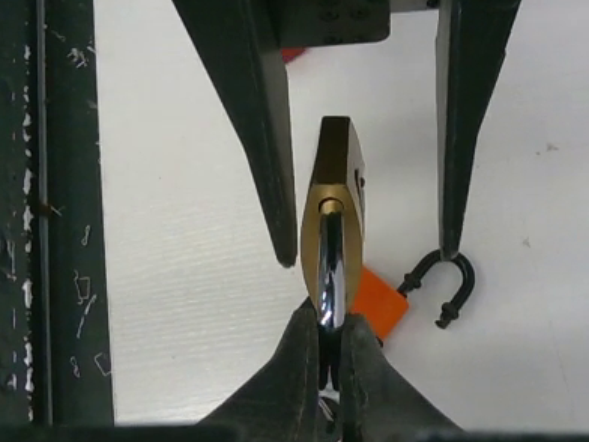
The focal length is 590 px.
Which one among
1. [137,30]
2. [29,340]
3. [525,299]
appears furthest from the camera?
[137,30]

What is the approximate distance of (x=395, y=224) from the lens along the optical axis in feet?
1.084

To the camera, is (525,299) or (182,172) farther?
(182,172)

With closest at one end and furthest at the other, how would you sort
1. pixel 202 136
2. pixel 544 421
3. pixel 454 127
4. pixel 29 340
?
pixel 454 127
pixel 544 421
pixel 29 340
pixel 202 136

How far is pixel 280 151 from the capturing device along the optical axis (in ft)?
0.576

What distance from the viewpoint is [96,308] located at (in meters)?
0.348

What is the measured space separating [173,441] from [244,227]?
0.308 metres

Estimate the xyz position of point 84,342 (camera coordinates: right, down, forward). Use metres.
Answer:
(-0.121, 0.070, 0.345)

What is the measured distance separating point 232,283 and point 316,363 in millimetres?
227

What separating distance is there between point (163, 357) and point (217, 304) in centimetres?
4.0

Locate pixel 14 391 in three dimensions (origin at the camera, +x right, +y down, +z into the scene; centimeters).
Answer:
(-15.2, 9.3, 32.4)

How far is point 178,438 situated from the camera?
3.4cm

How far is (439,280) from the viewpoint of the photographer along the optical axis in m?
0.317

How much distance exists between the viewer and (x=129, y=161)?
364mm

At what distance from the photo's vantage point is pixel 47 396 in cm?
33.3

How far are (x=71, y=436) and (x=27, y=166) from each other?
37.0cm

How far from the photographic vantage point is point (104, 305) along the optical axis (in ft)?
1.138

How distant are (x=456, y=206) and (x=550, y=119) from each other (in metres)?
0.204

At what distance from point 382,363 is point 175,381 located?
0.234 m

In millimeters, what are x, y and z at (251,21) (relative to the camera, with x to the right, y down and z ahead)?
(-11, -50, 152)

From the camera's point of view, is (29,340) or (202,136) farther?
(202,136)

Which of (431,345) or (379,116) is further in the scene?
(379,116)

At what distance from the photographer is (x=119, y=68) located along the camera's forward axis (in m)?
0.387
